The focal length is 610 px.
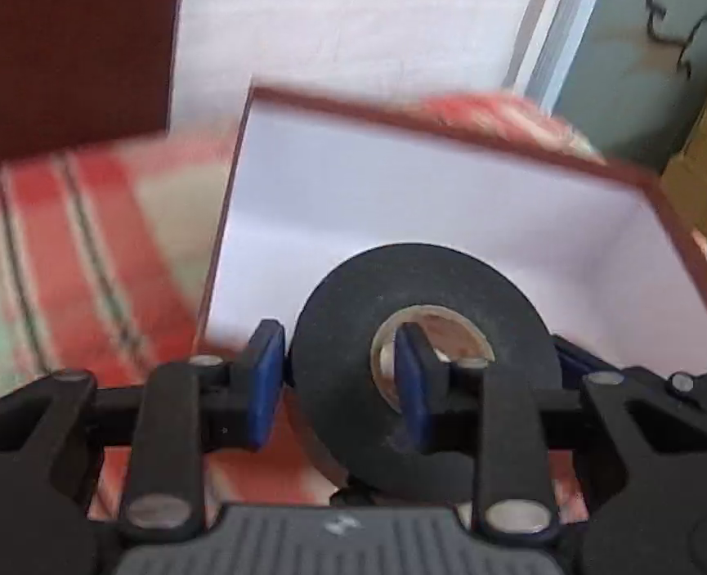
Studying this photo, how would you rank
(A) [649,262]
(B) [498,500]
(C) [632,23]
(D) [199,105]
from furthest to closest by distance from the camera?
(C) [632,23] > (D) [199,105] > (A) [649,262] > (B) [498,500]

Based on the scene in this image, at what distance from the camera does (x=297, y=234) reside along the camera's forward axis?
0.37 m

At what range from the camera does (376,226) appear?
37.3cm

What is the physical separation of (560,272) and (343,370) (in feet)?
0.97

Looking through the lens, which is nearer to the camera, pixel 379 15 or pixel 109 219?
pixel 109 219

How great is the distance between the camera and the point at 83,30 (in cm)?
34.0

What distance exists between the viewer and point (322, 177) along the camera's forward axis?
1.130 feet

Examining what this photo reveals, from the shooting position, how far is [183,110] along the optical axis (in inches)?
18.05

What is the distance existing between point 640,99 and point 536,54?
391 mm

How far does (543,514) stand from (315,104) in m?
0.29

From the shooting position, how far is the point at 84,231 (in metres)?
0.34

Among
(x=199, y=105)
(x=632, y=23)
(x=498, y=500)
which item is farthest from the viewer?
(x=632, y=23)

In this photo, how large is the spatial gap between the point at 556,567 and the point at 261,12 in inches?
18.18

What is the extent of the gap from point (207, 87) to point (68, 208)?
0.17m

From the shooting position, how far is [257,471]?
269mm

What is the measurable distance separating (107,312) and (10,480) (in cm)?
26.7

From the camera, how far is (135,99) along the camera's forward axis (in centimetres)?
39.3

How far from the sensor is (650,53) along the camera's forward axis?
85.4 cm

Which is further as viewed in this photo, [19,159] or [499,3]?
[499,3]

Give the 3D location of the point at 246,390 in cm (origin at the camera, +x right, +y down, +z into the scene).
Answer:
(-1.8, 1.8, 10.1)

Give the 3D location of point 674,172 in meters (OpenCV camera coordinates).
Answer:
(0.670, -0.218, 1.127)

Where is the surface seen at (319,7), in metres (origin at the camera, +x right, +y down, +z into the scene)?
(-0.028, -0.230, 0.467)

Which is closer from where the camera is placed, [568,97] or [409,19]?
[409,19]
